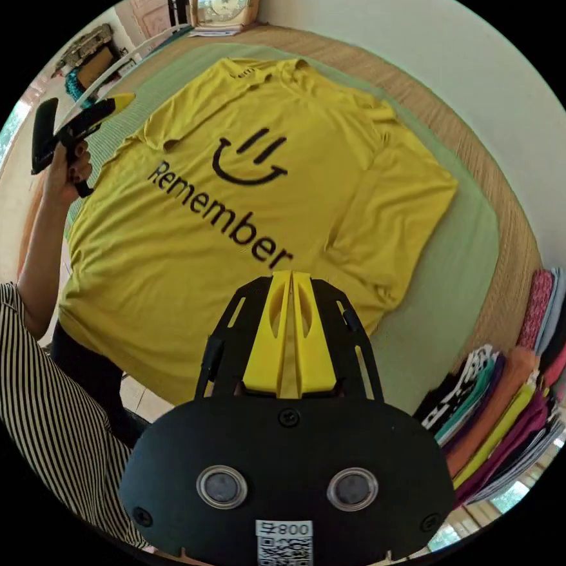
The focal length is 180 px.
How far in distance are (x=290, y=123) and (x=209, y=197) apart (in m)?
0.200

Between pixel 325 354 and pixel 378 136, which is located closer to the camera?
pixel 325 354

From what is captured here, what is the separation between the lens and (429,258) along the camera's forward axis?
0.849 feet

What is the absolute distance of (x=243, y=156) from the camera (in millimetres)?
251

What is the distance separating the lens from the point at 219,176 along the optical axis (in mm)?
252

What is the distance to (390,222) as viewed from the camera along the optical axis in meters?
0.248

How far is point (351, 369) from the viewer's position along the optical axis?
63 mm

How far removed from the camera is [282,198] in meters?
0.255

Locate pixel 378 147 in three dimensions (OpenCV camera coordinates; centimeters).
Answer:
(17.4, -24.9, 24.7)

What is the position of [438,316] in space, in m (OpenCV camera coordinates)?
(0.293, 0.067, 0.262)

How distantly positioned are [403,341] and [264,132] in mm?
440

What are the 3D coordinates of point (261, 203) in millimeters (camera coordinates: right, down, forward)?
(-33, -119, 255)

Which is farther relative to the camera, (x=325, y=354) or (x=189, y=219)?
(x=189, y=219)

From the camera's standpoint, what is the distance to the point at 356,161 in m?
0.251

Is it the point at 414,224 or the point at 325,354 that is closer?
the point at 325,354

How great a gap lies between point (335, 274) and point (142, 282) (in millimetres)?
313

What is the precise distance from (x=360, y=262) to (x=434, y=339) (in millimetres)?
227

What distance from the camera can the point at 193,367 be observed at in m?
0.255

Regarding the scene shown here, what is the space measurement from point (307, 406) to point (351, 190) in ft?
0.963

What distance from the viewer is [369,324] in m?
0.248

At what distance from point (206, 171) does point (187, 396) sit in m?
0.385
